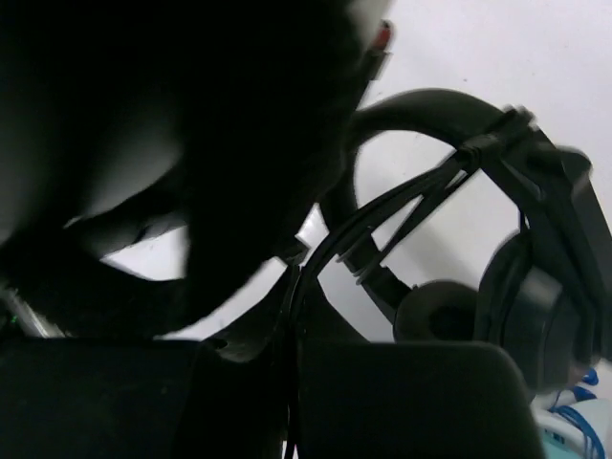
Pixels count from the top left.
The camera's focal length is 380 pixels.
1. Which sits closer to the camera, the spot at pixel <528, 105> or the spot at pixel <452, 160>, in this frame?
spot at pixel <452, 160>
2. I'd like the distance from the camera to the spot at pixel <596, 223>. Give it in cm. A rough figure will do. Leave out the unit.
16
3. Guess how far the spot at pixel <290, 328> is from the lens. Give it in cm. A rough figure will do. Leave out the unit.
9
4. Does the spot at pixel <571, 376> or the spot at pixel <225, 316> sit farther from the camera?
spot at pixel <225, 316>
5. From this vantage point, how far off is the spot at pixel <351, 304>, in cm? A rough figure will do. Leave out the unit.
39
6. How far from the spot at pixel <290, 328> is the spot at pixel <528, 105>, in cm? A rough figure will do. Leave out the unit.
43
